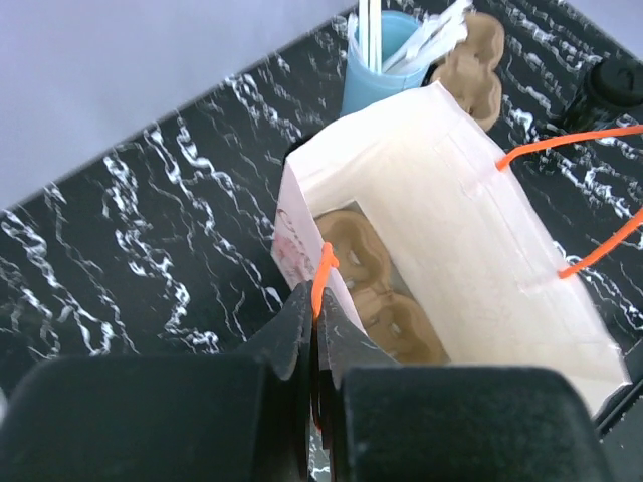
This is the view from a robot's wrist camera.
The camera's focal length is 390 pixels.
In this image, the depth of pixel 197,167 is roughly 23.5in.
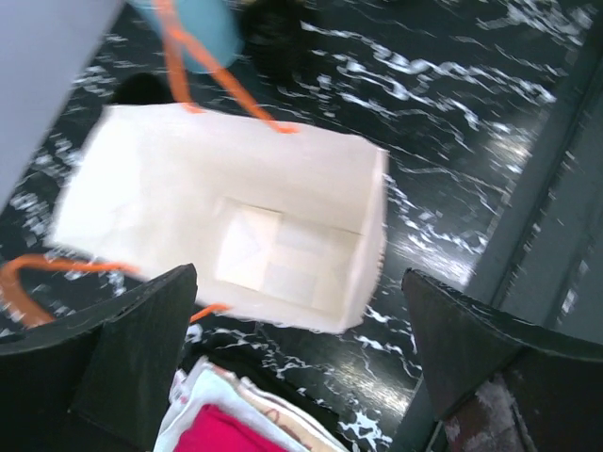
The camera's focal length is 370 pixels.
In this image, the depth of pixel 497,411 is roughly 3.1in.
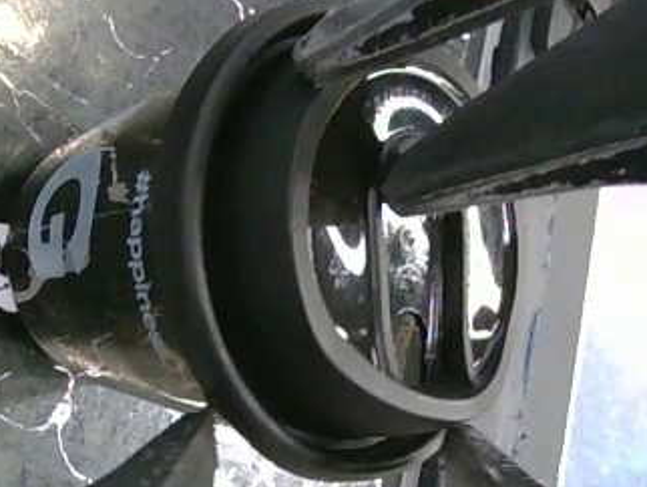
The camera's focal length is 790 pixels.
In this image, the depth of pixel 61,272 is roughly 6.4in.
